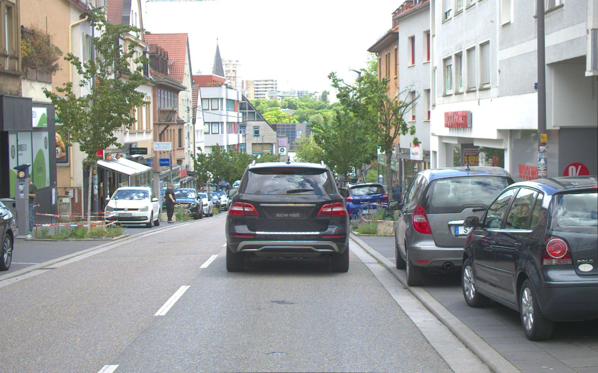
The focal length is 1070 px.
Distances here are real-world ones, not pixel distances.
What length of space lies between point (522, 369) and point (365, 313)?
142 inches

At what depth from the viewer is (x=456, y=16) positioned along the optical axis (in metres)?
41.8

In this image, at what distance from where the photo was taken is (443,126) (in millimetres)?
48210

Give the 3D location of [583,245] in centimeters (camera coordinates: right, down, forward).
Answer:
(246, 53, 915)

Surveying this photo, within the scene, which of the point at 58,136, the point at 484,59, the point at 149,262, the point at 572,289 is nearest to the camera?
the point at 572,289

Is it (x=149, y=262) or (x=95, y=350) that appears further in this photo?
(x=149, y=262)

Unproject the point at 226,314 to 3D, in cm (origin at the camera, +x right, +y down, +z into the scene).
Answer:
(-77, 144, 1173)

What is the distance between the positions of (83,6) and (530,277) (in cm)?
4015

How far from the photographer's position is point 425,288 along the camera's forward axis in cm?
1437

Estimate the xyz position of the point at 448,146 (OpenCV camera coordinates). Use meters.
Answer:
(6.25, -1.48, 44.02)

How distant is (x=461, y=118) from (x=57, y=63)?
592 inches

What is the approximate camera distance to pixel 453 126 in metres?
42.3

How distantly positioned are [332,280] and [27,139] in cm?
2106

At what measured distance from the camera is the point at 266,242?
15577mm

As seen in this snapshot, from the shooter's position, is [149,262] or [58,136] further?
[58,136]

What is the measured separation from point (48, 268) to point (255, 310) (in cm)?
791

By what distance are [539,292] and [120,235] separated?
20452mm

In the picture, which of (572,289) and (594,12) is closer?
(572,289)

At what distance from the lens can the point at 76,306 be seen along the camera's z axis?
12.7 m

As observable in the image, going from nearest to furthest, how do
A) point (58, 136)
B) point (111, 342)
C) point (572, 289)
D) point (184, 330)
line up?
point (572, 289), point (111, 342), point (184, 330), point (58, 136)

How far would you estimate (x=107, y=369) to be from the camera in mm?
8563

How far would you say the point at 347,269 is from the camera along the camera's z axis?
52.2 ft

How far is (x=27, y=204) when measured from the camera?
2730cm
